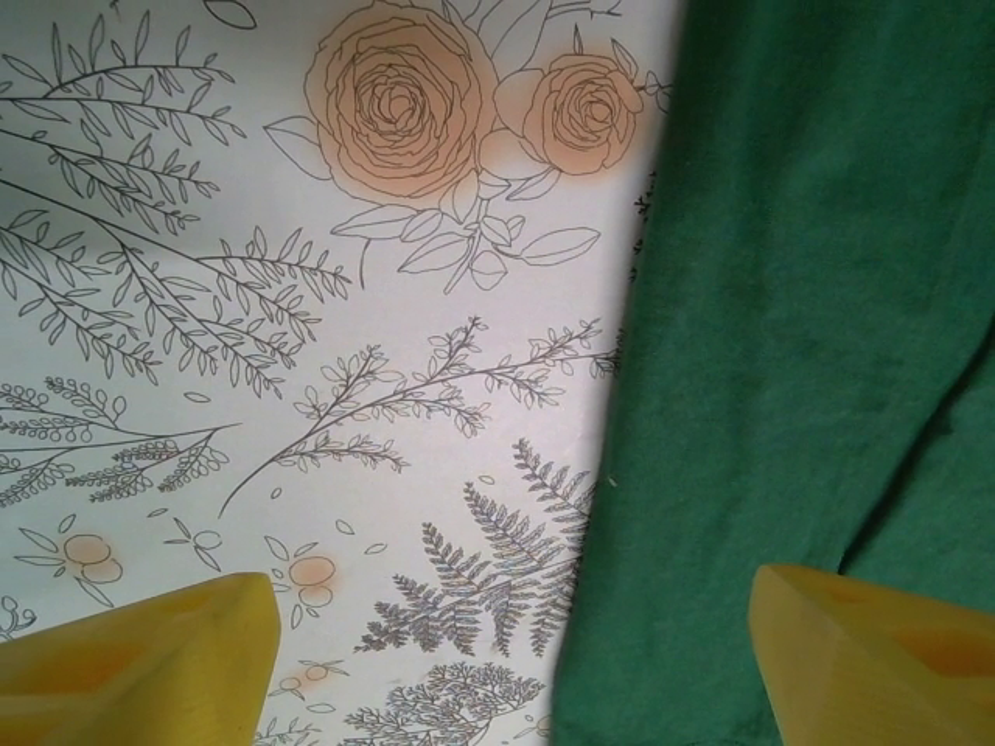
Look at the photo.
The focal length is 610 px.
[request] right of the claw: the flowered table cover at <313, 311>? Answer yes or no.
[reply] No
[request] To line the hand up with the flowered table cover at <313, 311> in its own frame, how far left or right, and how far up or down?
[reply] Left: 47 millimetres, up: 22 millimetres
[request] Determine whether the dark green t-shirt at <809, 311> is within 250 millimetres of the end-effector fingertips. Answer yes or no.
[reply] Yes
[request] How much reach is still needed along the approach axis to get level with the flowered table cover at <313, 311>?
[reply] ~67 millimetres
